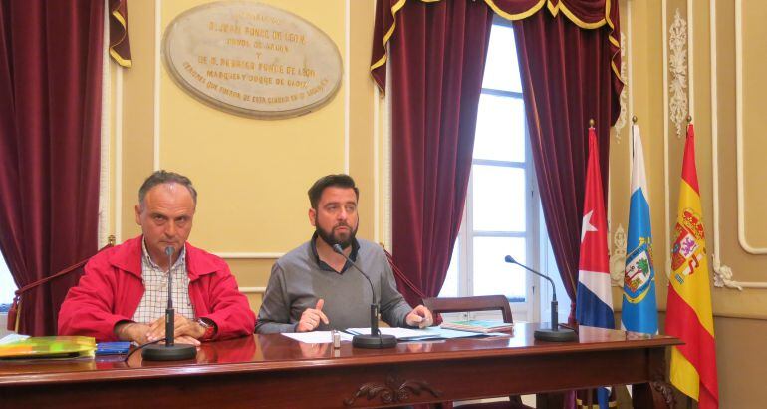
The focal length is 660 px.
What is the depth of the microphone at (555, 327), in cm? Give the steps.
Edges: (509, 255), (543, 341)
True size across the view ~ 29.1 cm
Size in pixels = sqrt((543 - 509)**2 + (341 - 255)**2) = 92 px
Depth = focal length * true size / size in pixels = 660 * 29.1 / 92 = 208.8 cm
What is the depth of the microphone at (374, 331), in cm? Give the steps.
Edges: (339, 243), (360, 348)
True size across the view ~ 29.8 cm
Size in pixels = sqrt((360 - 339)**2 + (348 - 243)**2) = 107 px
Depth = focal length * true size / size in pixels = 660 * 29.8 / 107 = 183.8 cm
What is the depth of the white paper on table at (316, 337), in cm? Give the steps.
Edges: (282, 335), (352, 336)
True size across the view ~ 21.8 cm
Size in pixels = sqrt((352 - 282)**2 + (336 - 335)**2) = 70 px
Depth = focal length * true size / size in pixels = 660 * 21.8 / 70 = 205.5 cm
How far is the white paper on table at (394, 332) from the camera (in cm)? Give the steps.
Edges: (344, 331), (440, 335)
True size across the view ~ 30.8 cm
Size in pixels = sqrt((440 - 344)**2 + (335 - 331)**2) = 96 px
Depth = focal length * true size / size in pixels = 660 * 30.8 / 96 = 211.8 cm
